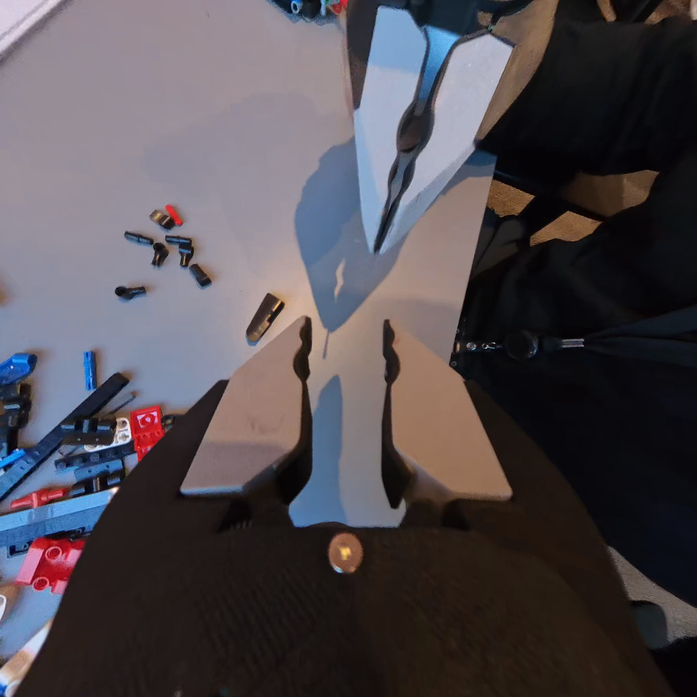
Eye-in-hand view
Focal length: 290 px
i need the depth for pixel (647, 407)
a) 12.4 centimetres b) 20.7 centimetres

b

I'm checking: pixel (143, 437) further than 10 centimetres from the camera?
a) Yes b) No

a

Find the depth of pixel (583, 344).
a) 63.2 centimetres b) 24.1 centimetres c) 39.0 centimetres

b

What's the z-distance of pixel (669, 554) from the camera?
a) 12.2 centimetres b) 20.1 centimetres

b

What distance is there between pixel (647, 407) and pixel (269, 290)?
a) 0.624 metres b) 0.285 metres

b

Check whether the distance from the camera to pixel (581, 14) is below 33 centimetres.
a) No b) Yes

a

